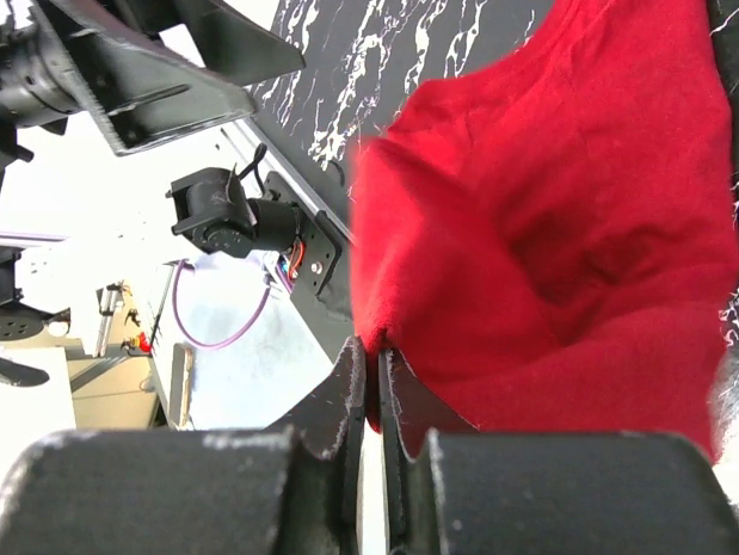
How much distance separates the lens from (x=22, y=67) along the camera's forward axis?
298 mm

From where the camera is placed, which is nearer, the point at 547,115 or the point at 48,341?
the point at 547,115

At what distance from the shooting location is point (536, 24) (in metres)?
0.359

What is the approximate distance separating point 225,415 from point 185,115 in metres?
0.590

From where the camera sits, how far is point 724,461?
258 millimetres

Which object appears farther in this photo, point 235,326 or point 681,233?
point 235,326

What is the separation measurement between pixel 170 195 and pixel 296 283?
180 millimetres

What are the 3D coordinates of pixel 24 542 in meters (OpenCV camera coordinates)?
(-0.022, 0.017, 0.030)

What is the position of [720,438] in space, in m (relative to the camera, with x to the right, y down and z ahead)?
(0.201, 0.092, 0.259)

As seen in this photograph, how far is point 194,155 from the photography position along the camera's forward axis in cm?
81.2

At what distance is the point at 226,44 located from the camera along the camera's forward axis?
334mm

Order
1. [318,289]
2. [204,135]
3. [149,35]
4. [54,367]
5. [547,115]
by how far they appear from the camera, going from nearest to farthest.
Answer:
[149,35] < [547,115] < [318,289] < [204,135] < [54,367]

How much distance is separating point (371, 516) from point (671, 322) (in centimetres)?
24.2

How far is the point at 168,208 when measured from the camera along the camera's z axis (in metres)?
0.499

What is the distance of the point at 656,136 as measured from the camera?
0.283 meters

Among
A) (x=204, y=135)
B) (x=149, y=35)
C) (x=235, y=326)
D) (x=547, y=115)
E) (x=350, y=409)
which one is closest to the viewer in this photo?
(x=350, y=409)

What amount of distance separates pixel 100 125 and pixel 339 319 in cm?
31.6

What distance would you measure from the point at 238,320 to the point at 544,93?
54.9cm

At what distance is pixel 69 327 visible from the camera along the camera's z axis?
1352mm

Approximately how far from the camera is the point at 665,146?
27.9 cm

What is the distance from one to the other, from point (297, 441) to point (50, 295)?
0.614 metres

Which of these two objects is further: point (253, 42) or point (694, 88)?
point (253, 42)

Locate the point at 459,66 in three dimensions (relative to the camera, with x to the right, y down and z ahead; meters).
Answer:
(0.080, -0.188, 0.415)
